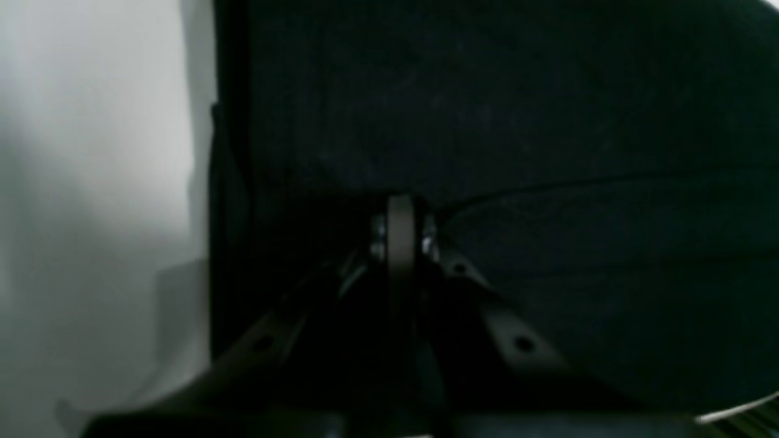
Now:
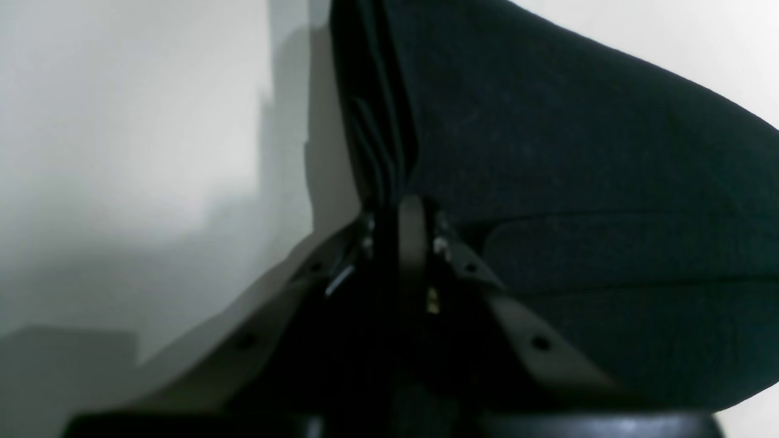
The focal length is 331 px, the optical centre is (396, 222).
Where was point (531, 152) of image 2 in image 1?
moved
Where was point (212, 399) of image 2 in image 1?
on the gripper
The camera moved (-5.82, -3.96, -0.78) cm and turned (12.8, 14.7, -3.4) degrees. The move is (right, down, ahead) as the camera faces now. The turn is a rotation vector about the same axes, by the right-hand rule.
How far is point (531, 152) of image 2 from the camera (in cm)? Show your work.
Same point in image 1: it moved, so can't triangulate
Depth by eye ≈ 14.2 cm
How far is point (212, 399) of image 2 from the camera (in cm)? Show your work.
Same point in image 1: it moves with the camera, so can't triangulate
Depth by eye ≈ 4.9 cm
